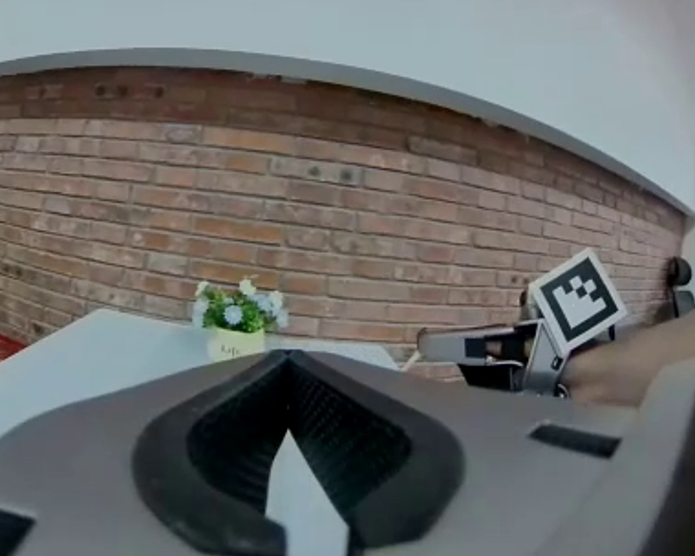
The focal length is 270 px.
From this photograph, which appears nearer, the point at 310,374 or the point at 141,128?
the point at 310,374

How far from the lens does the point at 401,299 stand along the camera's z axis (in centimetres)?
78.9

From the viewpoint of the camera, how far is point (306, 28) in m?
0.440

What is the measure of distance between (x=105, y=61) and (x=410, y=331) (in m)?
1.114

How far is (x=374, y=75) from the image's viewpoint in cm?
52.5

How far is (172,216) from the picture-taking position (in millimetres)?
587

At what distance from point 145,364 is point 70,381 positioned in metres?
0.147

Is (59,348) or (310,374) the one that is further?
(59,348)

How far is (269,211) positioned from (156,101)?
17.01 inches

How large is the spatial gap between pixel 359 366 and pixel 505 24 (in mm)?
969

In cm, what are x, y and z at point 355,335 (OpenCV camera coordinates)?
(2.4, 15.8, 78.0)

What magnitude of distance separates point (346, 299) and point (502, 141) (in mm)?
674

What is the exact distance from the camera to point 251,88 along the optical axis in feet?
1.833

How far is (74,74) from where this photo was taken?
0.396 metres

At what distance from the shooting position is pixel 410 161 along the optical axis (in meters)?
0.709

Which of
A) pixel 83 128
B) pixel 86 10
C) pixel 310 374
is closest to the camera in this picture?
pixel 310 374

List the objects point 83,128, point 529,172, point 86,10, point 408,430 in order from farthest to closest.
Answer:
point 529,172 → point 83,128 → point 86,10 → point 408,430

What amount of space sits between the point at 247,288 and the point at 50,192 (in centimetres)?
67.0

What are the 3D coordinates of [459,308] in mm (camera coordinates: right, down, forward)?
(337, 95, 847)

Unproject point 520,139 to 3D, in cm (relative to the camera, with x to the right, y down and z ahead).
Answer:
(58.2, -41.1, 78.9)

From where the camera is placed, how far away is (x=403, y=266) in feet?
2.520

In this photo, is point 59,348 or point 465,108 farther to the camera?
point 465,108

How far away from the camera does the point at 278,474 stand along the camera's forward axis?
327mm
